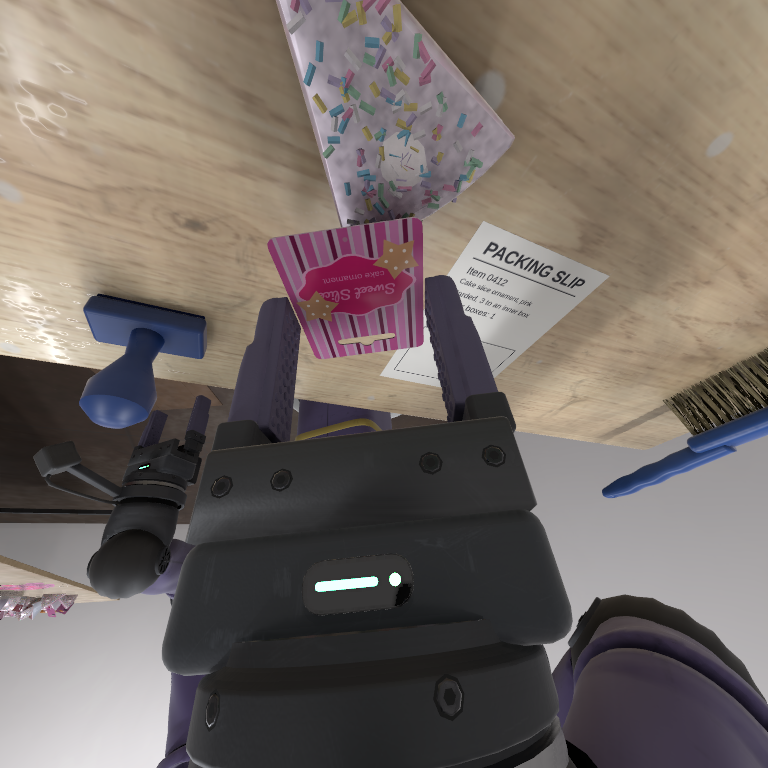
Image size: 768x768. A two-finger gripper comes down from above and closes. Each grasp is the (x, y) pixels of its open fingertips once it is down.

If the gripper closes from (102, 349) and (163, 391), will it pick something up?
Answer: Yes

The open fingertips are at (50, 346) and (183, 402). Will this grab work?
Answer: Yes

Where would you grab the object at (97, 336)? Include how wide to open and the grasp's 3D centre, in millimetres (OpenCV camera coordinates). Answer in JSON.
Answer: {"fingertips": [[63, 368], [194, 381]], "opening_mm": 64, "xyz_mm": [-145, -5, 186]}

